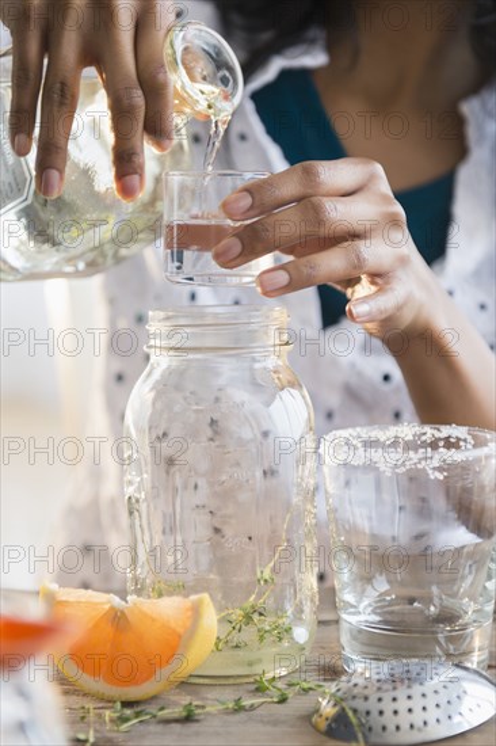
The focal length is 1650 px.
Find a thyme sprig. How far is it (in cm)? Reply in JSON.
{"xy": [258, 609], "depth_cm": 75.8}
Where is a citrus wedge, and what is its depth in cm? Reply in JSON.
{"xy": [130, 640], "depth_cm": 70.7}
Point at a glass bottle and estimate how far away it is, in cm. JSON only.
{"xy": [225, 482], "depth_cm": 76.8}
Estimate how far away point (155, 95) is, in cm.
80.0
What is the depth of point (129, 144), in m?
0.792
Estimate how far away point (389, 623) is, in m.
0.725
